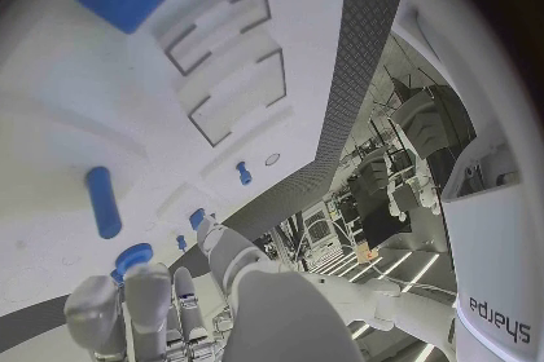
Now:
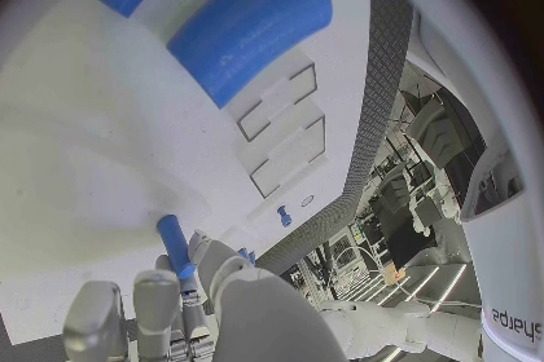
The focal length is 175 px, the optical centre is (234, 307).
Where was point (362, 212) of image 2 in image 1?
[339, 189]
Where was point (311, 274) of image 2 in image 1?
[284, 245]
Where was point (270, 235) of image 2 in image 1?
[230, 196]
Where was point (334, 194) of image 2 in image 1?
[305, 158]
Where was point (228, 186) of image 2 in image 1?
[169, 133]
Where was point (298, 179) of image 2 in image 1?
[258, 130]
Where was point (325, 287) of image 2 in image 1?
[297, 259]
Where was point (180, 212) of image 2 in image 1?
[112, 164]
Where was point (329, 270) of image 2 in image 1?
[300, 241]
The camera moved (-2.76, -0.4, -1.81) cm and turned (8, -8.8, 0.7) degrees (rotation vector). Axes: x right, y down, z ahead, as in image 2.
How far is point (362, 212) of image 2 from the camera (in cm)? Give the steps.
Match in image 1: (339, 189)
Lens distortion: too large to triangulate
Estimated depth ≈ 231.5 cm
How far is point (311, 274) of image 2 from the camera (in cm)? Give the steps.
Match in image 1: (284, 245)
Lens distortion: too large to triangulate
Estimated depth ≈ 77.4 cm
